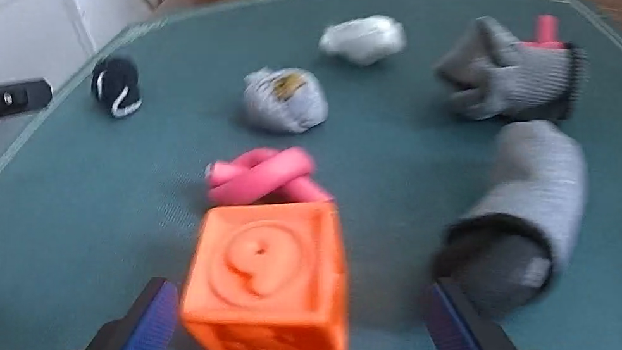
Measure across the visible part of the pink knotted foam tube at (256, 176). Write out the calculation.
Actual span ≈ 6.0 cm
Endpoints: (205, 179), (312, 174)
Apparent span = √((312 − 205)² + (179 − 174)²) = 107 px
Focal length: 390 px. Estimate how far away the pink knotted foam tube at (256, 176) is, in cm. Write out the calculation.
Distance = focal length × actual span ÷ apparent span = 390 × 6.0 ÷ 107 = 21.9 cm
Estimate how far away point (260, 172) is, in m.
0.201
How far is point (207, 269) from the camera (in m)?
0.137
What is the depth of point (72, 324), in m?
0.184
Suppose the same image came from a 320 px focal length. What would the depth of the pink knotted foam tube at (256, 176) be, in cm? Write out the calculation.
Distance = focal length × actual span ÷ apparent span = 320 × 6.0 ÷ 107 = 17.9 cm
